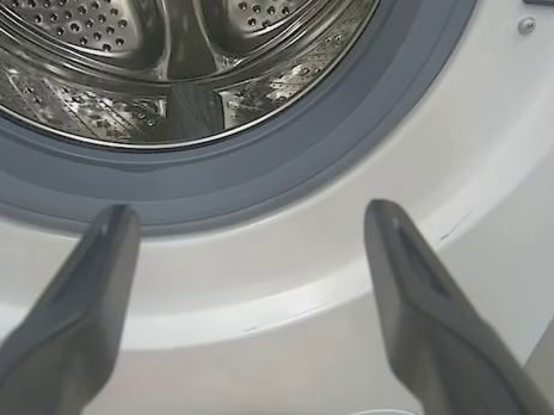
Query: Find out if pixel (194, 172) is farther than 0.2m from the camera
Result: yes
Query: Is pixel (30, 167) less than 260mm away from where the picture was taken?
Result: no
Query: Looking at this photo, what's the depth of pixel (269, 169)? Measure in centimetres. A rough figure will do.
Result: Roughly 37cm.
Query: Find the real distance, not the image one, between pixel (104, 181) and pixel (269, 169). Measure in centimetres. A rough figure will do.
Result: It's about 10cm.
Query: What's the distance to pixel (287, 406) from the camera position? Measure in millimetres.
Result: It's roughly 475mm from the lens.
